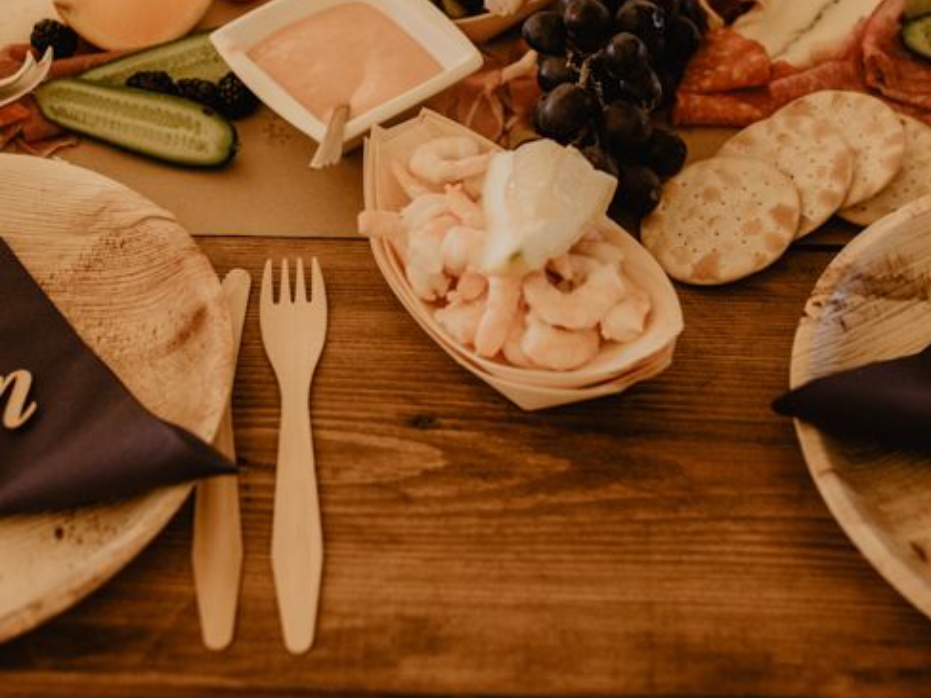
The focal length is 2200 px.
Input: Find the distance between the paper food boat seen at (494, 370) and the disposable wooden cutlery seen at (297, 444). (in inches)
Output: 3.2 inches
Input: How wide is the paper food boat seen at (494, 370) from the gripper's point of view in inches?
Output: 3.1 inches
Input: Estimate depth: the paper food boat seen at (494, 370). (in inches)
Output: 32.7 inches
